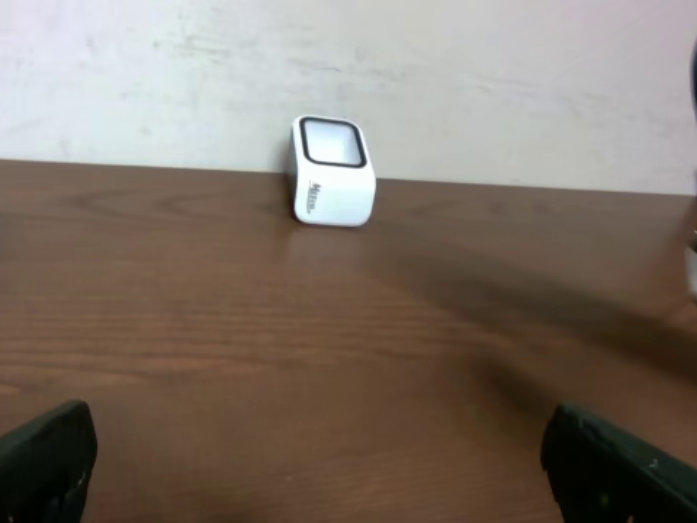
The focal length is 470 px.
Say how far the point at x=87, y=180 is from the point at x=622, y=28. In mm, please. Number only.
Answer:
729
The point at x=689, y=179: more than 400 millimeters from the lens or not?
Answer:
Yes
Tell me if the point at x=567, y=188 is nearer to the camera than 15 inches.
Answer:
No
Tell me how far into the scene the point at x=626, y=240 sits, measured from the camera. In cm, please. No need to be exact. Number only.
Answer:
69
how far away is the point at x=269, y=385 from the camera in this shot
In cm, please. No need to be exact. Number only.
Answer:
32
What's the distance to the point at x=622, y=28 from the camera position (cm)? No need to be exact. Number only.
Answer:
68
